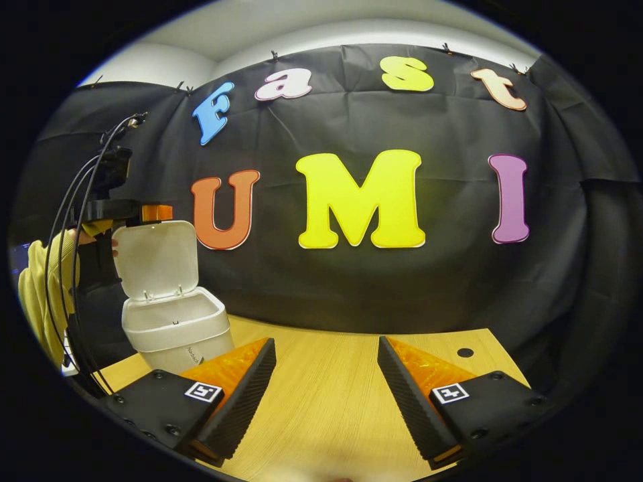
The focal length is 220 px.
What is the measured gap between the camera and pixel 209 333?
311mm

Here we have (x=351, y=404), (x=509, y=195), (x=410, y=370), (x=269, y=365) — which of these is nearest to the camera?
(x=410, y=370)

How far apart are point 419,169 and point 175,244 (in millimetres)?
651

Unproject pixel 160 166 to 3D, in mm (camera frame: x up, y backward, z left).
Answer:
(446, -813, 841)

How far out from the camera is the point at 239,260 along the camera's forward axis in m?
0.718

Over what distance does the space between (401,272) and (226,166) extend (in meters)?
0.749

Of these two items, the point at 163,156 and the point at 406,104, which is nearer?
the point at 406,104

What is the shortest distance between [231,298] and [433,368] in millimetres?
797

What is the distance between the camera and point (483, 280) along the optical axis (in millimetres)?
491

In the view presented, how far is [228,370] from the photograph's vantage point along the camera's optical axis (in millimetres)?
92

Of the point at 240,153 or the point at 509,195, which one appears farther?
the point at 240,153

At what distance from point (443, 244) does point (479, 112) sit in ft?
1.732

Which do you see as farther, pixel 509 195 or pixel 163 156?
pixel 163 156

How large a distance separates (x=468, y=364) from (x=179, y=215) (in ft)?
4.052

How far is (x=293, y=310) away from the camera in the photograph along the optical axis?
2.244ft

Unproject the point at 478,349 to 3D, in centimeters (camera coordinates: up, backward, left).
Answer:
(-36.8, -43.4, -47.1)

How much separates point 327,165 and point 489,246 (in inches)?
21.36

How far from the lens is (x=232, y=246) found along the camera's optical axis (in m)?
0.727

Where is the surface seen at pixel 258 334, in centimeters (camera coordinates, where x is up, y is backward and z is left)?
(-36.6, -65.8, 22.4)

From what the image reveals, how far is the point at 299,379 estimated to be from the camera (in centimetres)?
43.3

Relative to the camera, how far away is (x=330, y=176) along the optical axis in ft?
1.931

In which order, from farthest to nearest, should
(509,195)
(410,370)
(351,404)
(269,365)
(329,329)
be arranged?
(329,329) > (509,195) > (351,404) > (269,365) > (410,370)

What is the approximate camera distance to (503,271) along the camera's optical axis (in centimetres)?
46.4
